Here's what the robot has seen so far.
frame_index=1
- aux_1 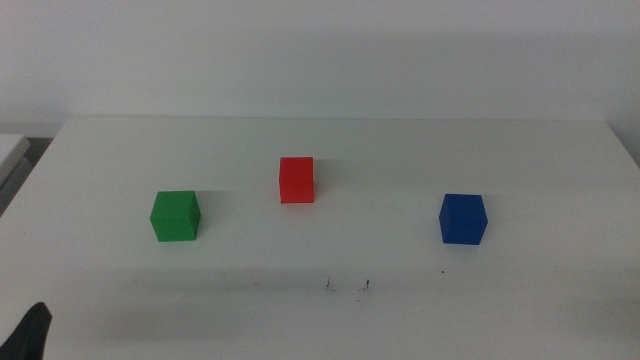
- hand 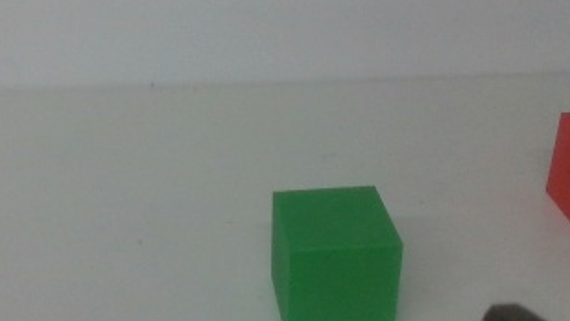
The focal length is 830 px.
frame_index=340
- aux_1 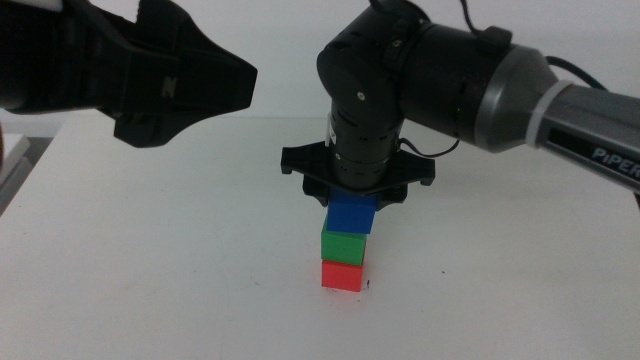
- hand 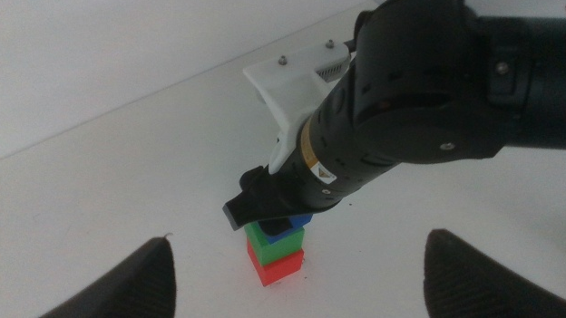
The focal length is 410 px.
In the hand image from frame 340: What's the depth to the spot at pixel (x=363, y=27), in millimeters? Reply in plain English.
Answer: The spot at pixel (x=363, y=27) lies at roughly 191mm from the camera.
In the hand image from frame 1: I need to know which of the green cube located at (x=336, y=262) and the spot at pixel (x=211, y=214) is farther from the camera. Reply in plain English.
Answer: In terms of distance to the camera, between the green cube located at (x=336, y=262) and the spot at pixel (x=211, y=214) the larger belongs to the spot at pixel (x=211, y=214).
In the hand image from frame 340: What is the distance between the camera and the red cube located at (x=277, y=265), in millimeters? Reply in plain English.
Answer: The estimated depth of the red cube located at (x=277, y=265) from the camera is 452mm.
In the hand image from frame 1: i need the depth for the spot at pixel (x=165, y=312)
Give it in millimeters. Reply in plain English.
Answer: The distance from the camera to the spot at pixel (x=165, y=312) is 397mm.
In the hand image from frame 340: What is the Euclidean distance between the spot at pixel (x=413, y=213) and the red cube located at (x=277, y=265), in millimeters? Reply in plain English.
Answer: The actual distance between the spot at pixel (x=413, y=213) and the red cube located at (x=277, y=265) is close to 211mm.
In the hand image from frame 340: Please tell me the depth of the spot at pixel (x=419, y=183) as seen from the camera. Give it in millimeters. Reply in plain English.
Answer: The spot at pixel (x=419, y=183) lies at roughly 579mm from the camera.
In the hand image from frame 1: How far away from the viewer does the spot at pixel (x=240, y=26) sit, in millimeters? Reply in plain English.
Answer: The spot at pixel (x=240, y=26) lies at roughly 630mm from the camera.
